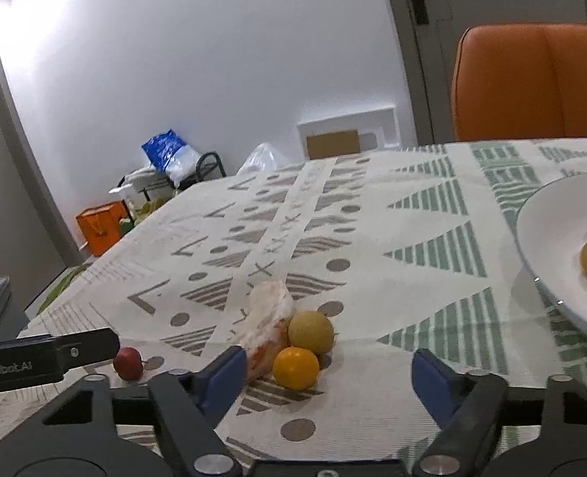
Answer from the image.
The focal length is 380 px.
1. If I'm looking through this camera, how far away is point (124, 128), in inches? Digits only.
80.8
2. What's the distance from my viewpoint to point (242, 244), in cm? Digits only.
36.8
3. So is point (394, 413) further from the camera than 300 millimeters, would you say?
No.
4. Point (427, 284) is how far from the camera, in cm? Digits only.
24.5
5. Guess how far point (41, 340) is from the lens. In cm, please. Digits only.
16.0
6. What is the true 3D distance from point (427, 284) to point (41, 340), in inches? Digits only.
9.3
